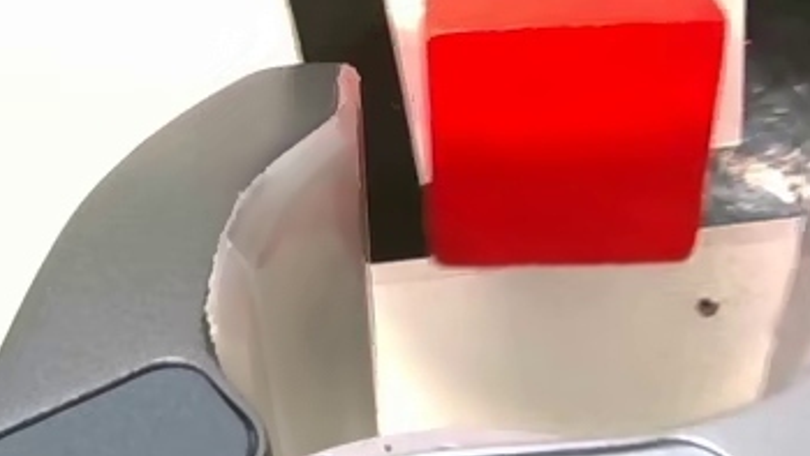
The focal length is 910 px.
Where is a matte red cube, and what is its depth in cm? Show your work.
Location: (570, 42)
Edge pixels: (430, 99), (716, 95)
Span in the image = sqrt((716 - 430)^2 + (99 - 95)^2) = 286 px
Real span ≈ 3.9 cm
Depth = focal length * real span / span in the image = 910 * 3.9 / 286 = 12.4 cm
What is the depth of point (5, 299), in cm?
20.7
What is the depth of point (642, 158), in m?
0.128
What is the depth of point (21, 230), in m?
0.196
